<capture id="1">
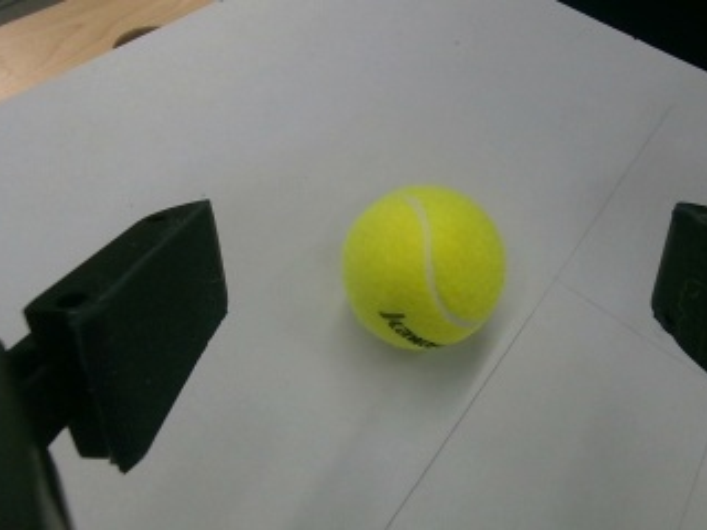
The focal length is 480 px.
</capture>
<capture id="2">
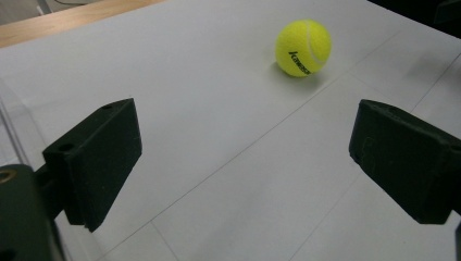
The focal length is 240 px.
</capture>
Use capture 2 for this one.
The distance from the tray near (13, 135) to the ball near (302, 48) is 30 centimeters.
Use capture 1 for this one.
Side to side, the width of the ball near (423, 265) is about 6 centimeters.
